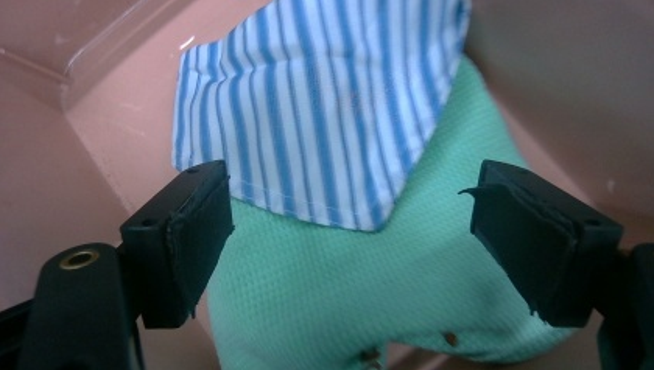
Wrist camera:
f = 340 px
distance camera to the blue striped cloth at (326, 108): 15.2 centimetres
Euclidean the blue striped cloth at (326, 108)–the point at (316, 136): 1.3 centimetres
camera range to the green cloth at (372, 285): 14.3 centimetres
